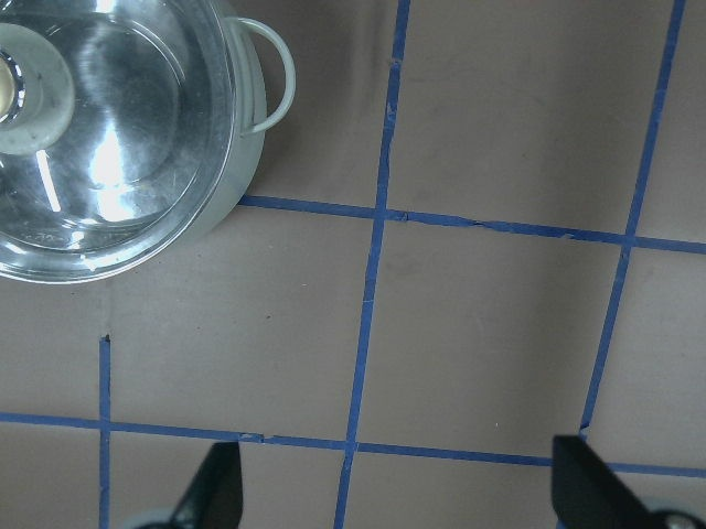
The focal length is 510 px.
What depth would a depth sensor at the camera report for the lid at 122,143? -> Approximately 36.2cm.
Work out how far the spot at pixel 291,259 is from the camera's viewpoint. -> Approximately 47.7cm.
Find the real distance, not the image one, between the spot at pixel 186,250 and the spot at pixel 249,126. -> Approximately 16.8cm.
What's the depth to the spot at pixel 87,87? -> Approximately 35.0cm.
